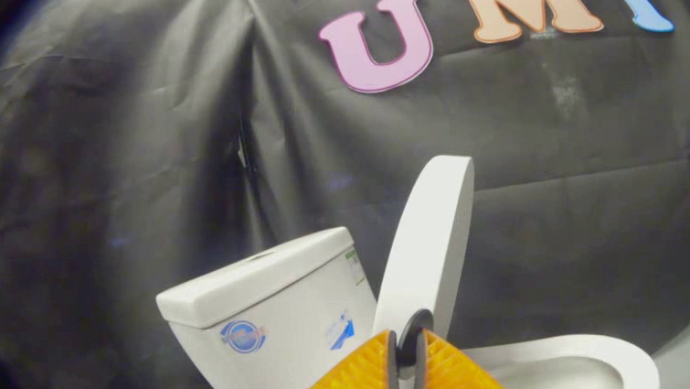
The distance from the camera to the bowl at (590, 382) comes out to 0.238 metres.
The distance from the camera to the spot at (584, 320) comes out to 0.496 metres.
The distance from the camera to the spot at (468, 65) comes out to 0.610 metres.
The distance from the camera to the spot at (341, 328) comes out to 0.385 metres.
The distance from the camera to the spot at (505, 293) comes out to 0.606 metres.
